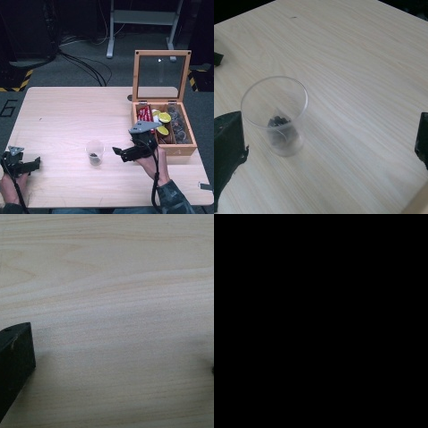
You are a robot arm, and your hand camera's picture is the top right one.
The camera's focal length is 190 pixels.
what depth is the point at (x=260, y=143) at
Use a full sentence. The point at (x=260, y=143) appears at a camera distance of 27.2 centimeters.
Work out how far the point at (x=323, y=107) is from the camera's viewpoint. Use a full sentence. The point at (x=323, y=107) has a depth from the camera of 30.9 centimeters.
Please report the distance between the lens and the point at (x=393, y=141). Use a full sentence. The point at (x=393, y=141) has a depth from the camera of 27.4 centimeters.
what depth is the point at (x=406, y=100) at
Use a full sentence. The estimated depth of the point at (x=406, y=100) from the camera is 31.8 centimeters.
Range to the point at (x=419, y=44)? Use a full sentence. The scene depth at the point at (x=419, y=44) is 40.4 centimeters.
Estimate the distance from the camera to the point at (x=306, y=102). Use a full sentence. In camera coordinates, the point at (x=306, y=102) has a depth of 21.0 centimeters.
